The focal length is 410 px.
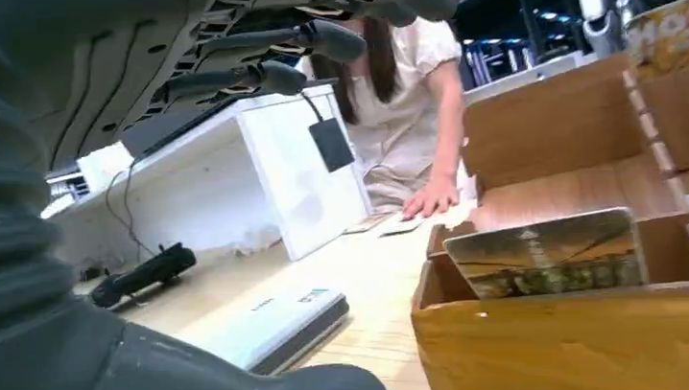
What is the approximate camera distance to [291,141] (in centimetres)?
64.1

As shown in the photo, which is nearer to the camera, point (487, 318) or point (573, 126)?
point (487, 318)

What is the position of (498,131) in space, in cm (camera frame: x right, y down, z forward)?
(10.3, -4.2, 27.4)

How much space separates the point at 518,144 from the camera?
0.270m

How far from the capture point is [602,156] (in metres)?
0.249

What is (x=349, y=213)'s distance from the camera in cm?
70.3

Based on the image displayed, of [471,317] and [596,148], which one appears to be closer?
[471,317]

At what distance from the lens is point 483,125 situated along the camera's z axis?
0.908 feet

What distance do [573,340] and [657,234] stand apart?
0.050 meters

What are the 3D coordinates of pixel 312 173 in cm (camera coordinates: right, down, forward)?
(-5.0, -3.3, 66.1)

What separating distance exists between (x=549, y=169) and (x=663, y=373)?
161 mm

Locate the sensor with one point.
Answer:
(275, 328)

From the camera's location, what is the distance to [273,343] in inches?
11.84

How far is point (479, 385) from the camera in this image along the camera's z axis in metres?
0.160

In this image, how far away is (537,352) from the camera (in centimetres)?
14.4

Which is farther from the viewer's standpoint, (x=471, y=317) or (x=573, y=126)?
(x=573, y=126)

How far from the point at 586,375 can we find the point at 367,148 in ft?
3.034

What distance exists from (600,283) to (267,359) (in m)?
0.229
